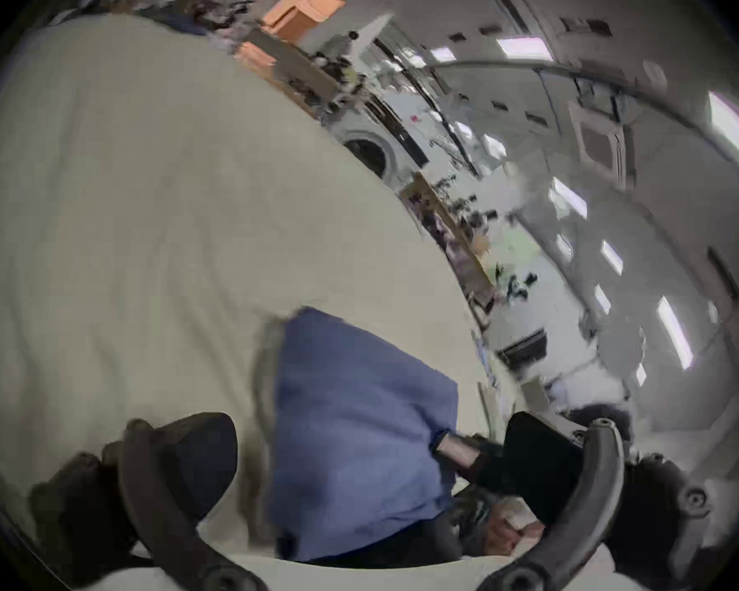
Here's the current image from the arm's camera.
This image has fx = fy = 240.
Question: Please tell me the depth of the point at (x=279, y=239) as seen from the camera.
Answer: roughly 0.244 m

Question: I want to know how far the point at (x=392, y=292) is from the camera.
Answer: roughly 0.425 m

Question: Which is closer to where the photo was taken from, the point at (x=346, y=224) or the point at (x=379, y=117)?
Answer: the point at (x=346, y=224)

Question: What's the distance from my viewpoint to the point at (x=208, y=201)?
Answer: roughly 0.181 m

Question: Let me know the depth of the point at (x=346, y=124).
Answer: roughly 1.156 m

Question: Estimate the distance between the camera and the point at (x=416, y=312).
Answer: roughly 0.475 m

